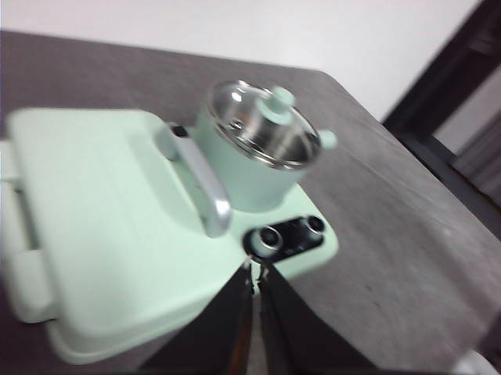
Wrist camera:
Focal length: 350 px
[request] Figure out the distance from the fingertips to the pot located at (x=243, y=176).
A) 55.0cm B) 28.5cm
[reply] B)
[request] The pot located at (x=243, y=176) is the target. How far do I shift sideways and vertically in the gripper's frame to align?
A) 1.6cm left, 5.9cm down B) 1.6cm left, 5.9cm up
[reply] A)
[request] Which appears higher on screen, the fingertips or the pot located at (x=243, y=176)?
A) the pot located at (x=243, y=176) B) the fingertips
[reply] A)
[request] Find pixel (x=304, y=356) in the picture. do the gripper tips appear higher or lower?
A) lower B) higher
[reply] B)
